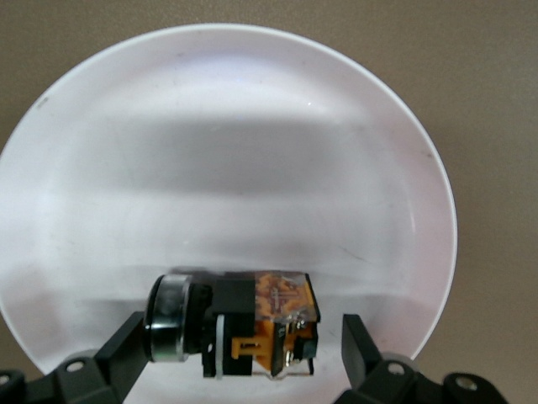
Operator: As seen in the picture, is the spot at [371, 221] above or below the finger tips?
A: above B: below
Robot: A
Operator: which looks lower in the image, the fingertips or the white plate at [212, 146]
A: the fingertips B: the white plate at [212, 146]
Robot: A
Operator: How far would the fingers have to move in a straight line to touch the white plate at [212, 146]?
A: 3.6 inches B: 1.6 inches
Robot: A
